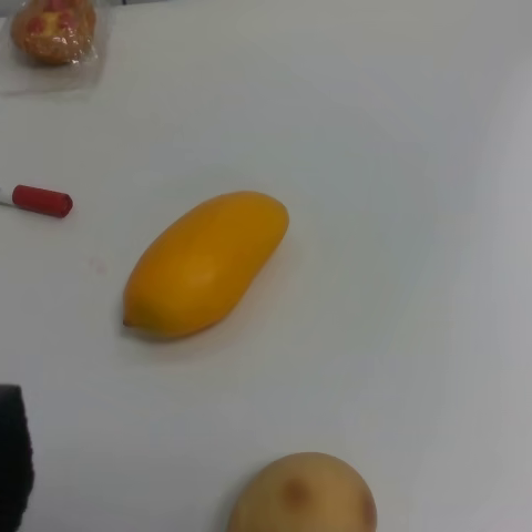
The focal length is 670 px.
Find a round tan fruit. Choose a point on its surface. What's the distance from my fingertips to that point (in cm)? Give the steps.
Where the fingertips would meet: pixel (307, 435), depth ≈ 12.0 cm
Round tan fruit: pixel (307, 492), depth ≈ 31.4 cm
Forward = object depth - fingertip depth = 31.4 - 12.0 = 19.4 cm
Right of the fingertips ≈ 0.4 cm
Down from the fingertips ≈ 7.5 cm
Total distance = √(forward² + right² + down²) = √(19.4² + 0.4² + 7.5²) = 20.8 cm
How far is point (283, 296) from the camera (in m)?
0.439
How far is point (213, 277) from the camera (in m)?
0.393
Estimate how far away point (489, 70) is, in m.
0.566
